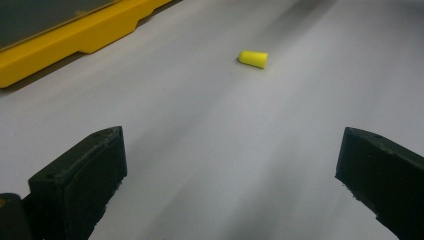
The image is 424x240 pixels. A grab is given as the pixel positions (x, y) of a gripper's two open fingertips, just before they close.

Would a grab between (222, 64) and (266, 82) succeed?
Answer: No

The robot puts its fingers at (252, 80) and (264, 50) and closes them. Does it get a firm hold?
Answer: Yes

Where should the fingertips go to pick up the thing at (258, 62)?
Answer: [[232, 55], [272, 69]]

